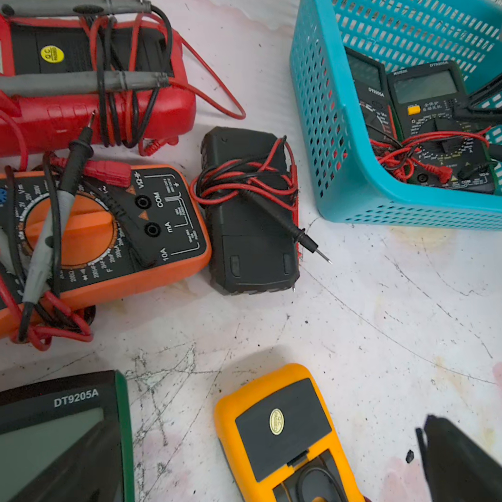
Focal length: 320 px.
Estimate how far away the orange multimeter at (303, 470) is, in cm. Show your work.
Physical span: about 6.5 cm
Endpoints: (244, 499), (343, 452)
Span in pixels = sqrt((343 - 244)^2 + (499 - 452)^2) = 110 px
Distance = focal length * physical span / span in pixels = 320 * 6.5 / 110 = 18.9 cm
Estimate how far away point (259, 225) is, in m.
0.238
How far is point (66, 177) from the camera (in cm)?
17.2
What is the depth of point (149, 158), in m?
0.257
